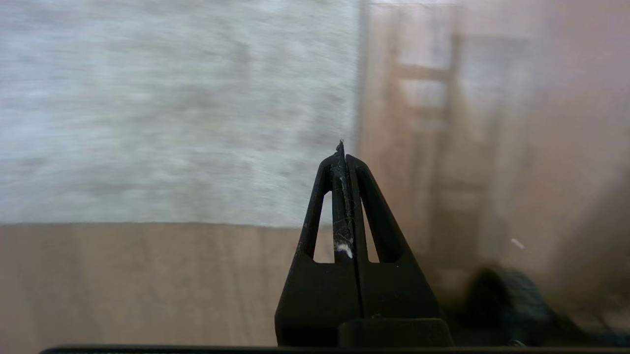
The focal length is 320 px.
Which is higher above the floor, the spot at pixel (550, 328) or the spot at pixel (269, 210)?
The spot at pixel (550, 328) is higher.
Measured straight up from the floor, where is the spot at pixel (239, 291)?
Its height is 0 inches.
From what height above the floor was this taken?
It's 20 inches up.
